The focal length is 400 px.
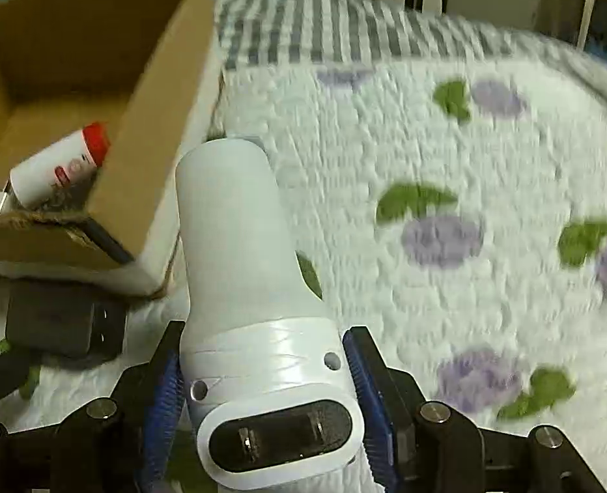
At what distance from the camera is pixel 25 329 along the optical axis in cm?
18.2

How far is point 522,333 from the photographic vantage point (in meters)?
0.18

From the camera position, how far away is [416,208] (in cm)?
22.7

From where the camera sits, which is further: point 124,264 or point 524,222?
point 524,222

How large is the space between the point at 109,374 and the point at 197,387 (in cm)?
13.1

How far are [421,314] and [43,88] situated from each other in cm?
35.7

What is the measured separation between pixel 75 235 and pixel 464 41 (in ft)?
1.22

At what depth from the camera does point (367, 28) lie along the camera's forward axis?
1.100 feet

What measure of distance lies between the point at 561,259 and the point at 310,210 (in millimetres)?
150

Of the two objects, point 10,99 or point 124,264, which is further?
point 10,99

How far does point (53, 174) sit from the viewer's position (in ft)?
0.74

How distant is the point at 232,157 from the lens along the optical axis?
120 mm

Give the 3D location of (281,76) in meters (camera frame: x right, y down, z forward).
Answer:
(-0.015, -0.131, 0.290)

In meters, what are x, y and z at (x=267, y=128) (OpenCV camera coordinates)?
(-0.024, -0.082, 0.270)

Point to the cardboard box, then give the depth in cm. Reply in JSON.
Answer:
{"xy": [157, 116], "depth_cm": 17.4}

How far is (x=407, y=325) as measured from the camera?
0.631ft

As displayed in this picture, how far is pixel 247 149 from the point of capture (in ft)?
0.41

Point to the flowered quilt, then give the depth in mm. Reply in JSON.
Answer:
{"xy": [496, 215], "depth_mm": 217}

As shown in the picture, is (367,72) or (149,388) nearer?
(149,388)
